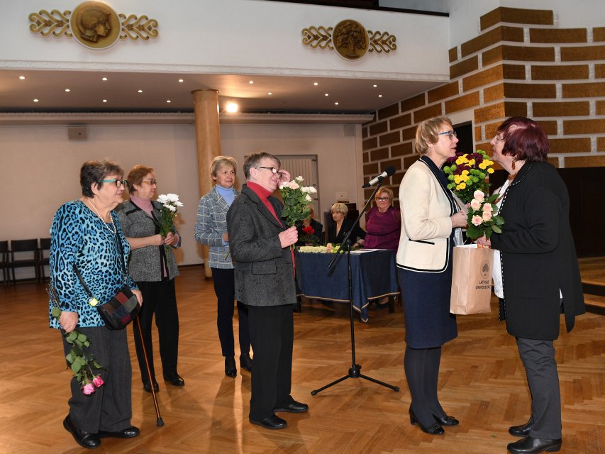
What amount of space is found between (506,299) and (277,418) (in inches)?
59.3

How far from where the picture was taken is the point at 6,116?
1046 centimetres

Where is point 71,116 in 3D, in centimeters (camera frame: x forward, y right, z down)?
(1092, -472, -226)

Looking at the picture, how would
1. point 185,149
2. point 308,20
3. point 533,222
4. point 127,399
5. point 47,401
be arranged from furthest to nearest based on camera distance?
1. point 185,149
2. point 308,20
3. point 47,401
4. point 127,399
5. point 533,222

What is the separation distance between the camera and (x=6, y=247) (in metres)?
11.3

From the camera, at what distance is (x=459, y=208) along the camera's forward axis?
296 cm

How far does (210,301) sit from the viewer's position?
25.8ft

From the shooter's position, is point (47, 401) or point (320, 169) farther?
point (320, 169)

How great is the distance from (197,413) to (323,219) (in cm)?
1041

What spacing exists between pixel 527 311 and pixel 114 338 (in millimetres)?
2266

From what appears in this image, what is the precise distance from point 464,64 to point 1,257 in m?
10.2

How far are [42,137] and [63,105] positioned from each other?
1.51 metres

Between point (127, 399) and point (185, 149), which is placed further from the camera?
point (185, 149)

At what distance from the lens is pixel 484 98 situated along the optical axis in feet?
29.8

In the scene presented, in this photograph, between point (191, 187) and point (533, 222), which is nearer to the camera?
point (533, 222)

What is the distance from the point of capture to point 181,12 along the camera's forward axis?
8233 millimetres

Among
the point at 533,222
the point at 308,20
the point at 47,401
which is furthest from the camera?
the point at 308,20

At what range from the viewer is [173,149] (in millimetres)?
12548

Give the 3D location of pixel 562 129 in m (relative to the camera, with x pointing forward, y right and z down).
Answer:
(8.82, 4.28, -1.61)

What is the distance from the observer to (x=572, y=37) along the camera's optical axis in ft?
28.7

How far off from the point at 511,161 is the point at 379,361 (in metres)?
2.32

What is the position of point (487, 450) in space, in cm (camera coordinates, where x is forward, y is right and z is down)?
(276, 96, 116)

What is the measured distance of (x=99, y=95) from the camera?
9.77 meters
